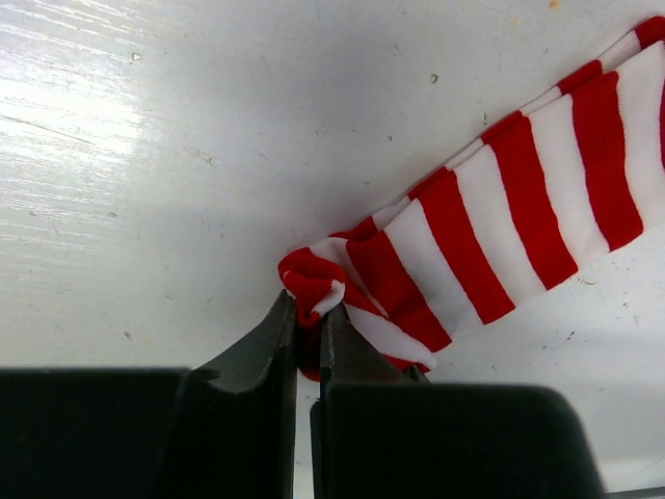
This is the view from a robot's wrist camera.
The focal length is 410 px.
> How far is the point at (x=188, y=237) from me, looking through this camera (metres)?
~0.139 m
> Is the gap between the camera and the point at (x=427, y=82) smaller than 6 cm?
No
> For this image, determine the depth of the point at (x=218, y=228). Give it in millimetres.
~140 mm
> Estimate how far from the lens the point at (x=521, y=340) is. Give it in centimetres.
~21.5 cm
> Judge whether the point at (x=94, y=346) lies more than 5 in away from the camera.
Yes
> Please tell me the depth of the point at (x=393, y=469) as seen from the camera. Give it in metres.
~0.031 m
